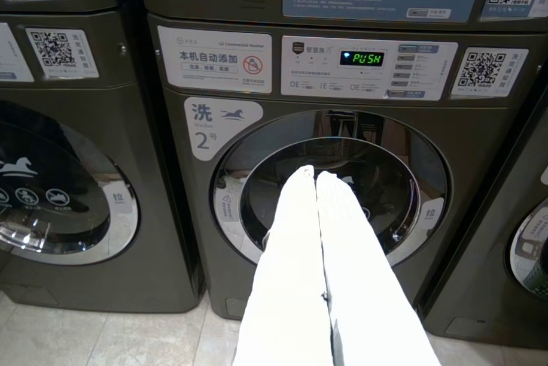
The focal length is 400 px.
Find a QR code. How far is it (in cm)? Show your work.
Location: (482, 65)
Opposite edges: (461, 68), (499, 70)
Apparent size = √((499 − 461)² + (70 − 68)²) = 38 px
True size ≈ 6.5 cm
Depth = focal length × true size / apparent size = 400 × 6.5 / 38 = 68.4 cm
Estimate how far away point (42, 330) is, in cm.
130.2
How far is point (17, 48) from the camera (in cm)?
66.5
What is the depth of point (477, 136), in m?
0.748
